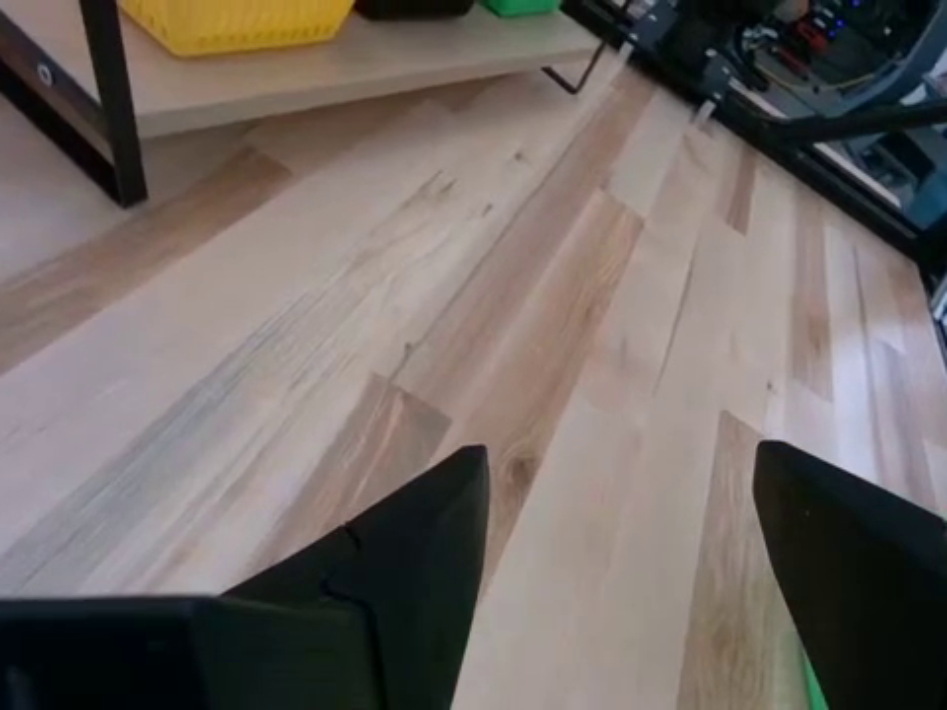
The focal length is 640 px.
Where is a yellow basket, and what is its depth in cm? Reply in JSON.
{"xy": [198, 28], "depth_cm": 25.8}
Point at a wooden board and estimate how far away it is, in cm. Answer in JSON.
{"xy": [387, 58], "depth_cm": 35.2}
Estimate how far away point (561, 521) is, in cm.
27.7
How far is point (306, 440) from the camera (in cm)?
24.2
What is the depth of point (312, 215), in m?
0.315
